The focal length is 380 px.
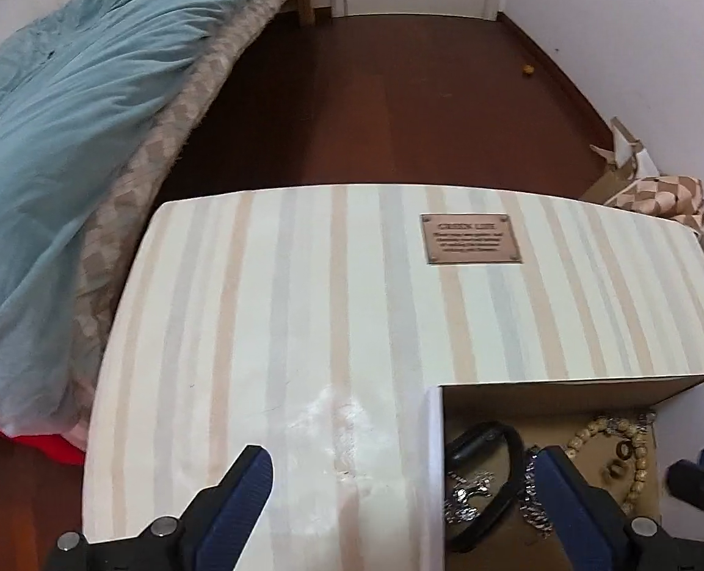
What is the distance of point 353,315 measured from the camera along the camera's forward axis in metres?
0.255

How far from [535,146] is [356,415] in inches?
44.51

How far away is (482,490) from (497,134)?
1139mm

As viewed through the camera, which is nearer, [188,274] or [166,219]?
[188,274]

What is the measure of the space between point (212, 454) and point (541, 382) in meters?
0.199

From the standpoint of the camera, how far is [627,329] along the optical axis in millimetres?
231

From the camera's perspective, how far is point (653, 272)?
0.844 feet

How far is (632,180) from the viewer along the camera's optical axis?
2.074 feet

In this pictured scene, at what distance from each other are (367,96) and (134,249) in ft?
3.460

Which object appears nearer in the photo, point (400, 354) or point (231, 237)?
point (400, 354)

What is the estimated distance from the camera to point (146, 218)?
427 millimetres

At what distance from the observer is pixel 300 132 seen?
1.113m

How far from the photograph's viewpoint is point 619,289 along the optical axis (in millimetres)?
250

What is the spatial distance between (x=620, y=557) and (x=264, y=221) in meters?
0.311

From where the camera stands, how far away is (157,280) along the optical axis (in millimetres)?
288

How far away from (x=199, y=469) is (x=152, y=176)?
1.223ft

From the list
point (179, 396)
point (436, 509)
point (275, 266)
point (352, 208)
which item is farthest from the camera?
point (352, 208)

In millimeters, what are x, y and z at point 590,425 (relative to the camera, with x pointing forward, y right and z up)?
(190, 150, -85)

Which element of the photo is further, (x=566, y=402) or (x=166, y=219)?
(x=166, y=219)

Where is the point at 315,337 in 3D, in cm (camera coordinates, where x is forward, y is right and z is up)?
(24.8, -2.5, -3.4)

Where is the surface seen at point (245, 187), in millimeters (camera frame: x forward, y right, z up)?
(995, -299, 278)

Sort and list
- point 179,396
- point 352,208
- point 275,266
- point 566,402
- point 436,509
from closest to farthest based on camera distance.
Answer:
point 436,509 < point 566,402 < point 179,396 < point 275,266 < point 352,208

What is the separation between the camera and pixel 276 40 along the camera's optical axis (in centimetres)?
161.6
